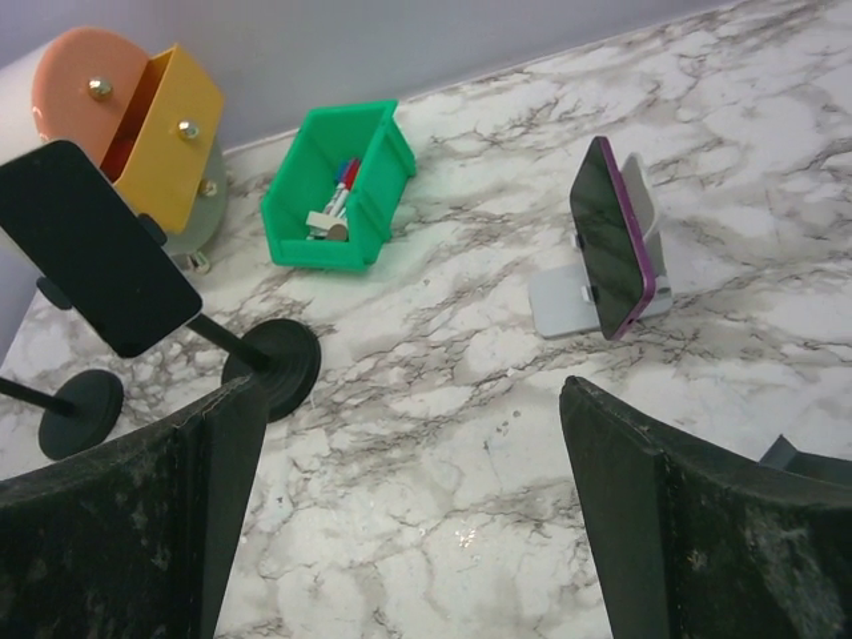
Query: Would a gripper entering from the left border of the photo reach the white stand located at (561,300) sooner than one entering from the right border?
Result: no
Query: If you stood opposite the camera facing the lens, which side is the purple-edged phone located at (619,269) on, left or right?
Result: left
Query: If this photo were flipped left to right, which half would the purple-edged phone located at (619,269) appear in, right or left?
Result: left
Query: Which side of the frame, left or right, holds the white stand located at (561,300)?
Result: right
